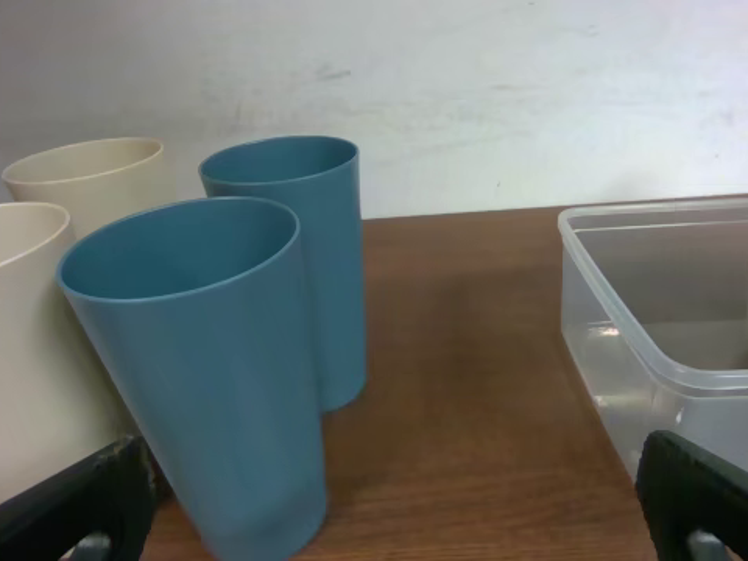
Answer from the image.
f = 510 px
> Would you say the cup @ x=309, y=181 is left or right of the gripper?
left
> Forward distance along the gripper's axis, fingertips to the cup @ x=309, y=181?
7.6 inches
